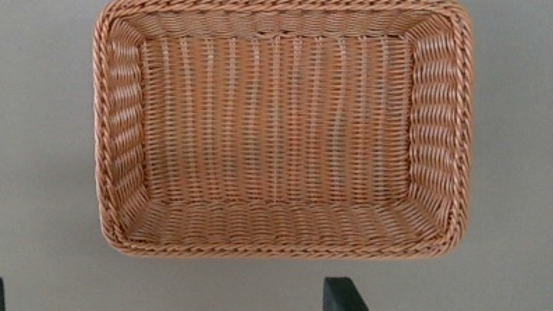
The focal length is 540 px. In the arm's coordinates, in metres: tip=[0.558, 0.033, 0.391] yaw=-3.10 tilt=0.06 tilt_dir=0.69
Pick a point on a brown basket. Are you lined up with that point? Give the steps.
Brown basket: at (273, 124)
Spot straight below the gripper: (206, 100)
Error right in the picture ≈ 0.068 m
Error up in the picture ≈ -0.025 m
Picture right, in the arm's axes = (cos(yaw), sin(yaw)) = (cos(-3.10), sin(-3.10)) = (-0.999, -0.042)
Picture up, in the arm's axes = (-sin(yaw), cos(yaw)) = (0.042, -0.999)
Move = error right · picture right + error up · picture up = 0.068 · (-0.999, -0.042) + (-0.025) · (0.042, -0.999) = (-0.069, 0.022) m
Target = tip + move = (0.558, 0.033) + (-0.069, 0.022) = (0.489, 0.055) m
Distance to move = √((-0.069)² + 0.022²) = 0.072 m
Lined up (within 0.02 m)? 0.072 ≥ 0.02, so no
